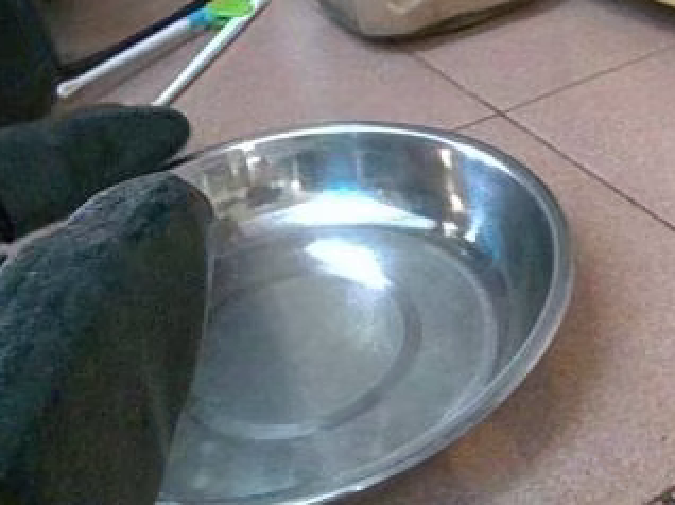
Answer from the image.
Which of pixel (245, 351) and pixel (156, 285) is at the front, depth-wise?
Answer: Pixel (156, 285).
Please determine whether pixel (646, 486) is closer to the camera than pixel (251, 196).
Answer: Yes.
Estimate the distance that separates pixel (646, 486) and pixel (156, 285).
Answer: Approx. 0.16m.
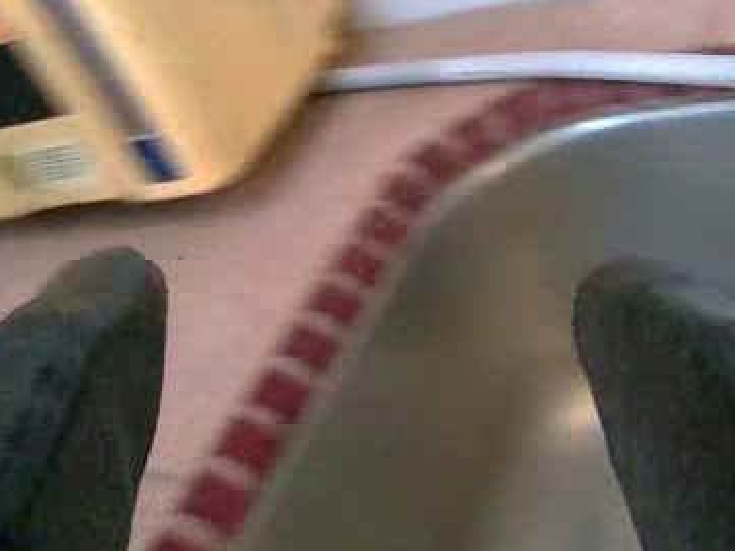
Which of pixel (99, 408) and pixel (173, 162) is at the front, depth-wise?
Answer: Pixel (99, 408).
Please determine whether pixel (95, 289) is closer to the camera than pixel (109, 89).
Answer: Yes.
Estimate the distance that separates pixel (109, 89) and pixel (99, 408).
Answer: Approx. 0.24m.
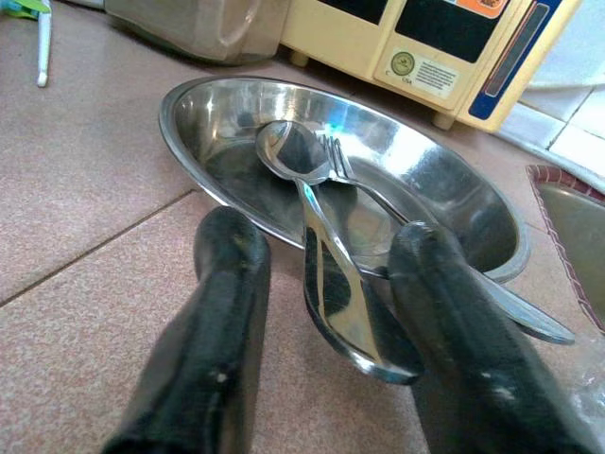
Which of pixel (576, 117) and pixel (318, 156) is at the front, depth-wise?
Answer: Pixel (318, 156).
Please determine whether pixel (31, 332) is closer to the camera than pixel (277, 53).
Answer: Yes.
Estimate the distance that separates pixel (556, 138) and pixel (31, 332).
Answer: Approx. 0.54m.
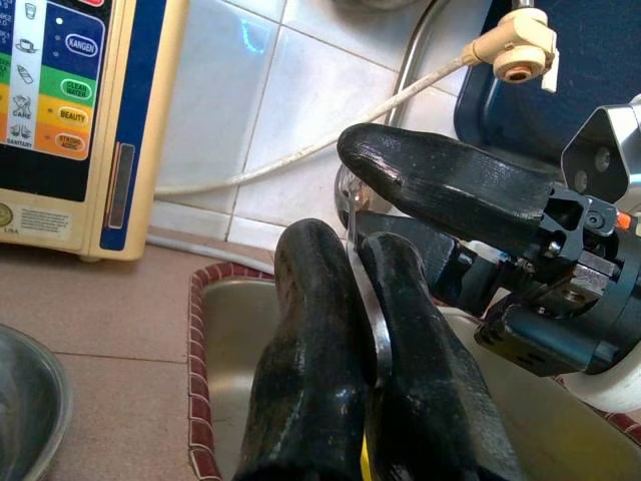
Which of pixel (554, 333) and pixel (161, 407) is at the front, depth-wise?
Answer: Pixel (554, 333).
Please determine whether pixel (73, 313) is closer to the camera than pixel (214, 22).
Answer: Yes.
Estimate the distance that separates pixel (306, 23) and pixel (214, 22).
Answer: Approx. 0.11m.
